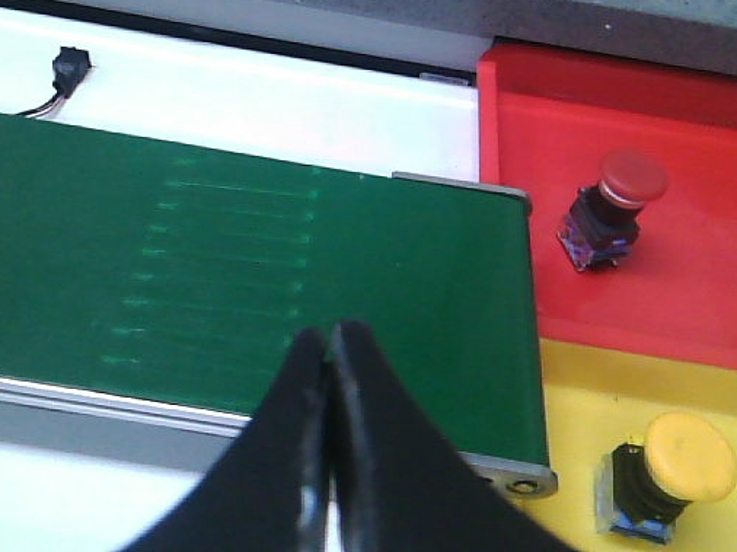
left/right + up/down from the gripper's centerline to the yellow button at 689,458
[a] left by 146 mm, then down by 134 mm
[b] right by 146 mm, then up by 134 mm
[c] right by 146 mm, then down by 134 mm
[d] left by 146 mm, then up by 134 mm
Answer: c
Of the red tray at 702,293 and the red-capped button at 635,179, which is nearer to your fingertips?
[a] the red-capped button
[b] the red tray
Answer: a
How much further along its pointing direction must the tool tip go to reach the level of the yellow button at 689,458?
[a] 85 mm
[b] 212 mm
[c] 134 mm
[d] 53 mm
Answer: c
